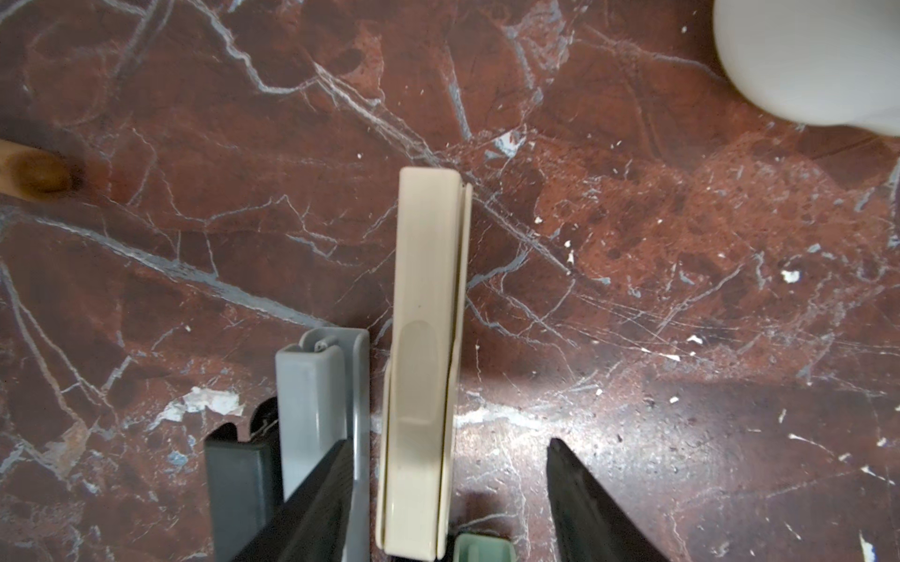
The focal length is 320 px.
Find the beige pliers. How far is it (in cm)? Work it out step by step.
Location: (427, 340)
Edges: (387, 362), (459, 367)
Apparent span = √((459 - 387)² + (367 - 362)²) = 72 px
True span ≈ 2.5 cm
Distance = focal length × true span / apparent span = 320 × 2.5 / 72 = 11.1 cm
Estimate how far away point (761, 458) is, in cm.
13.2
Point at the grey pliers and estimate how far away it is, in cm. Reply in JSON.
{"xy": [312, 414], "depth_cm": 11.3}
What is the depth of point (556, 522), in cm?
8.0
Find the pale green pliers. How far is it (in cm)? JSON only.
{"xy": [481, 545], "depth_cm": 14.7}
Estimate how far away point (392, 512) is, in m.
0.118
